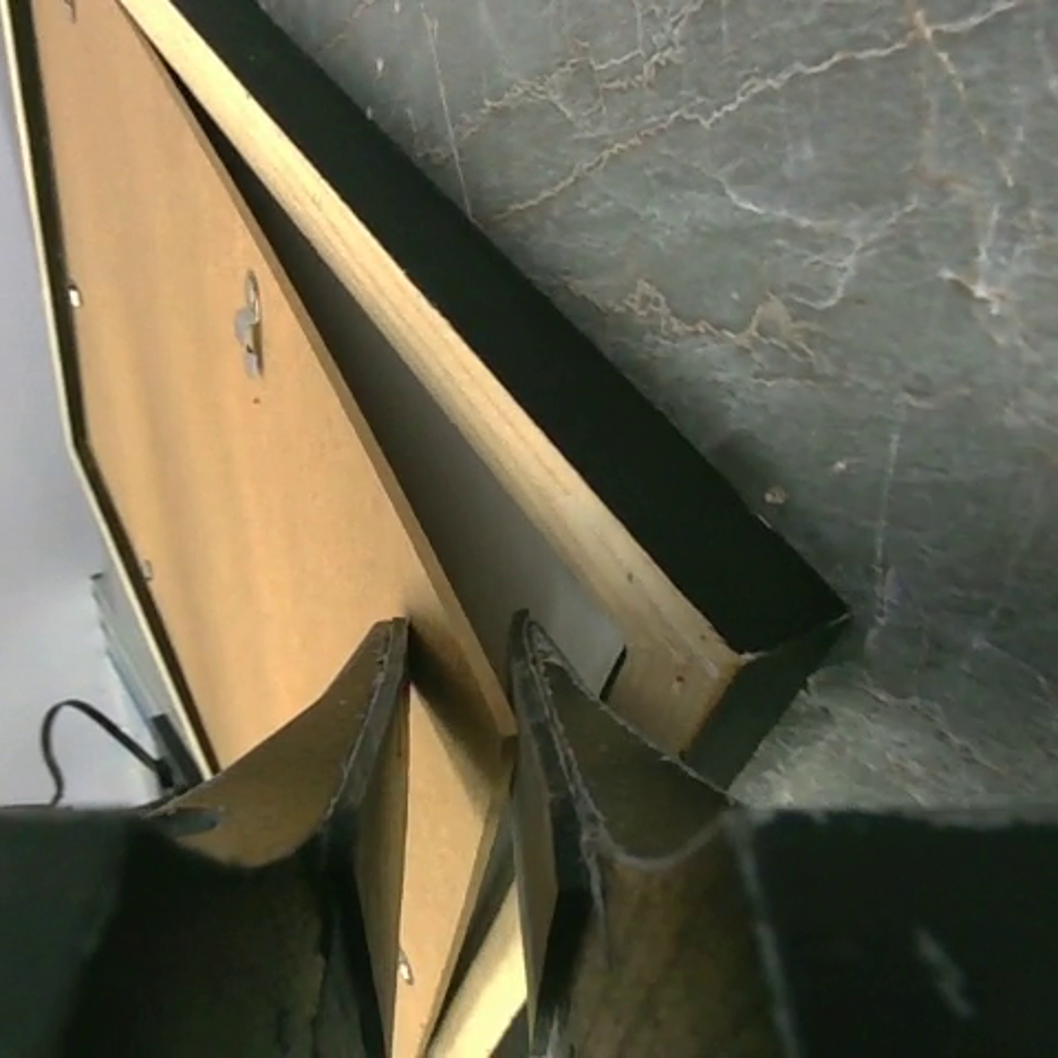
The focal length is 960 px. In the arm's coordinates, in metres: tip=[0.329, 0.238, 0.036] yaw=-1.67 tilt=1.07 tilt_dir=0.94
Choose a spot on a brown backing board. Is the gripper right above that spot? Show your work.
Brown backing board: pixel (265, 523)
Spot straight below the gripper: (461, 639)
Offset right in the image: about -0.109 m
Offset up in the image: about -0.023 m (measured in the arm's xy plane; from this camera angle, the point appears above the landing spot)
Image right, in the arm's axes = (cos(yaw), sin(yaw)) = (cos(-1.67), sin(-1.67)) = (-0.099, -0.995)
Image up, in the arm's axes = (-sin(yaw), cos(yaw)) = (0.995, -0.099)
Move = offset right * image right + offset up * image up = -0.109 * (-0.099, -0.995) + (-0.023) * (0.995, -0.099) = (-0.012, 0.111) m
New position = tip + move = (0.329, 0.238) + (-0.012, 0.111) = (0.317, 0.349) m
Length of the move = sqrt((-0.012)^2 + 0.111^2) = 0.112 m
Lined up (within 0.02 m)? 0.112 >= 0.02, so no
